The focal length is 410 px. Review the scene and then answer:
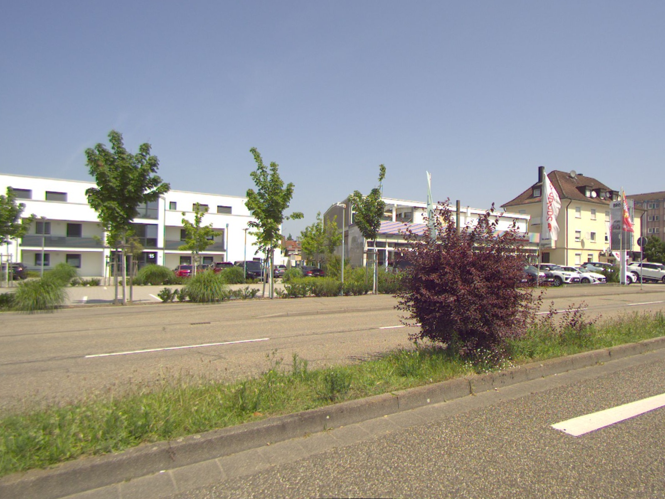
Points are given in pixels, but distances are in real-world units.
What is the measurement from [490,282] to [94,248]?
4709cm

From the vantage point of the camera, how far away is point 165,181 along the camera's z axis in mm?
14447

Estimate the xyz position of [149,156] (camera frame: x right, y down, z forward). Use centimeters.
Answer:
(-572, -279, 1332)

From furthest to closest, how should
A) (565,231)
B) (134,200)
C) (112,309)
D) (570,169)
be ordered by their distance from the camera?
1. (570,169)
2. (565,231)
3. (134,200)
4. (112,309)

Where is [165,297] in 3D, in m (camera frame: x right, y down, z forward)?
(-5.77, 1.59, 14.70)

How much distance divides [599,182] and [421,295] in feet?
216

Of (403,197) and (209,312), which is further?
(403,197)

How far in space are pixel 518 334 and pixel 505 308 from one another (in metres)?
0.66

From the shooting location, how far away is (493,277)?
4940 mm

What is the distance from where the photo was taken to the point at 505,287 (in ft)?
15.7

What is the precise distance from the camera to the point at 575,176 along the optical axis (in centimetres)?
5567

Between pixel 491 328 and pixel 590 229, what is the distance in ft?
187

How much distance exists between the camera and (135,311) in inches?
484

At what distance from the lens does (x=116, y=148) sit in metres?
13.8

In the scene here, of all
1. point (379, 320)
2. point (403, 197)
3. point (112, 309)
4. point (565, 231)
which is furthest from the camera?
point (565, 231)

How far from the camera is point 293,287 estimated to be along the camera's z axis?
16553 mm

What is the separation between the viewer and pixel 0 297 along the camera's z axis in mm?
12256

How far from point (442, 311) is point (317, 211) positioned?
34.2m

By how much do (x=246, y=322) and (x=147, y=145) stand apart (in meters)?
7.43

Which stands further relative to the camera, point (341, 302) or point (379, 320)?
point (341, 302)

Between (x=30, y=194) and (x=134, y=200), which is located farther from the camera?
(x=30, y=194)

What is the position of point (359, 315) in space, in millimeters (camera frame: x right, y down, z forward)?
(807, 1832, 11797)

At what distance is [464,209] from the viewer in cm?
4026
